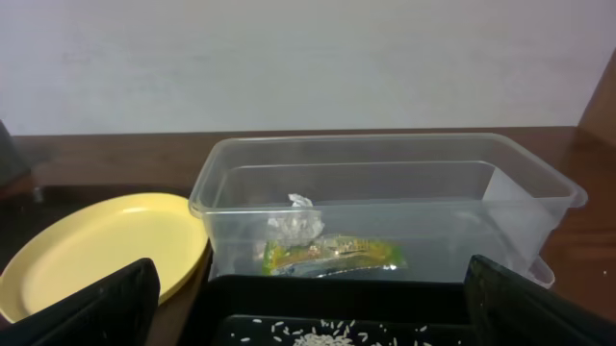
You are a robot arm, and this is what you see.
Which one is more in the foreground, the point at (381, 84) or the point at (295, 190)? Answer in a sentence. The point at (295, 190) is in front.
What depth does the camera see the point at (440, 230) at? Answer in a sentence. It's roughly 0.262 m from the lens.
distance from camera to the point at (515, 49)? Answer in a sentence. The camera is 0.551 m from the point at (515, 49).
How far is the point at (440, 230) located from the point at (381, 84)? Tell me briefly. Roughly 0.385 m in a straight line.
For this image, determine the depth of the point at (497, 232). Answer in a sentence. Its depth is about 0.265 m.
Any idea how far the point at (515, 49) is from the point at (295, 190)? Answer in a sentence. The distance is about 0.490 m.
